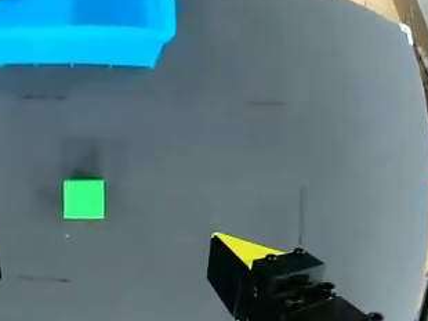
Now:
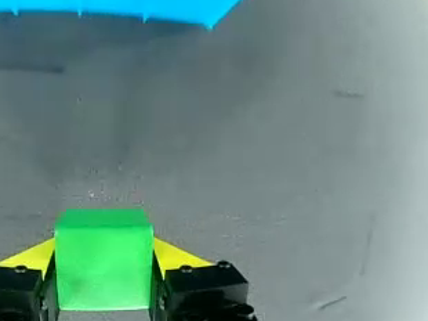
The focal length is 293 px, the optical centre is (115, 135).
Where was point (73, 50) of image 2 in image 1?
[70, 87]
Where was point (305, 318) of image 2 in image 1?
hidden
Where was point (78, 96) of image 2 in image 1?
[72, 113]
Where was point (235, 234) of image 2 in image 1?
[173, 198]
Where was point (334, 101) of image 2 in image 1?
[253, 109]
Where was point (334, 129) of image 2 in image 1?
[253, 129]
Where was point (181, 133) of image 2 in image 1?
[133, 134]
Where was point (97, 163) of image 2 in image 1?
[83, 152]
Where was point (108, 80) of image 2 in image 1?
[90, 104]
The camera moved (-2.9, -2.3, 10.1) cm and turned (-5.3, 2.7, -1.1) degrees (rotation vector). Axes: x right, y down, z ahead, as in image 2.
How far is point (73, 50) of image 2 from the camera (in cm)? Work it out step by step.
In image 1: (70, 87)
Lens distortion: small
With the camera's turn undone = (70, 87) rotated by (5.3, -2.7, 1.1) degrees = (56, 57)
Shift in x = 56 - 73 = -17 px
Pixels from centre = 56 - 115 = -59 px
Depth = (focal length * move right - pixels from centre * move ahead) / shift = (293 * (-2.9) - (-59) * 10.1) / (-17) = (-849.7 - (-595.9)) / (-17) = -253.8 / (-17) = 14.9 cm
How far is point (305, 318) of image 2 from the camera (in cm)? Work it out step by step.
In image 1: hidden, so can't triangulate
Depth ~ 14.5 cm
